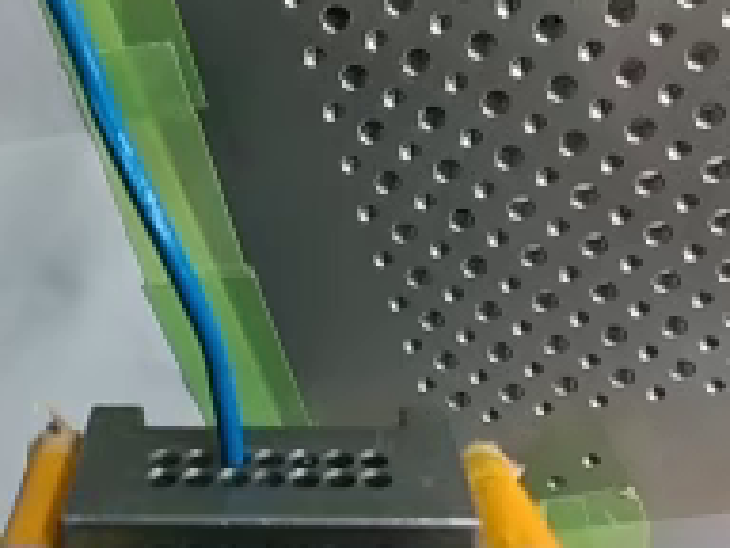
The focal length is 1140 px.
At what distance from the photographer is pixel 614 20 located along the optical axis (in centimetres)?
34.9

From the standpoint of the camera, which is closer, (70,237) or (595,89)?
(595,89)

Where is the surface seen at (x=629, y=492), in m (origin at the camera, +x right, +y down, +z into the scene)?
(0.104, 0.087, 0.463)

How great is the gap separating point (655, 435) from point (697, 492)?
36mm

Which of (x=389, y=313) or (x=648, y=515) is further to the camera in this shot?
(x=648, y=515)

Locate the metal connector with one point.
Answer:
(271, 530)

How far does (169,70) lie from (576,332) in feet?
0.560

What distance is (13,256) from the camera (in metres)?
0.422

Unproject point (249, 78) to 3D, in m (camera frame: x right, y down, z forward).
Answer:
(-0.037, -0.063, 0.367)

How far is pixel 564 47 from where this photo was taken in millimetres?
353

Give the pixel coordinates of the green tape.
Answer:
[180, 226]

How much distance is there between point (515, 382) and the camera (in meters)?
0.434

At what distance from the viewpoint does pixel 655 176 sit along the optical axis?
0.383 meters

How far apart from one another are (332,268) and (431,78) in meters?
0.082

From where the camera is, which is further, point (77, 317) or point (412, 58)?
point (77, 317)

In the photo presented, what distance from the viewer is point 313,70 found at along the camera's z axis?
1.192ft

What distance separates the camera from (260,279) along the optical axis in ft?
1.362

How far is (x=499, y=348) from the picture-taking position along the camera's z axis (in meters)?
0.430

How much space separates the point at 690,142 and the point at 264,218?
140 mm
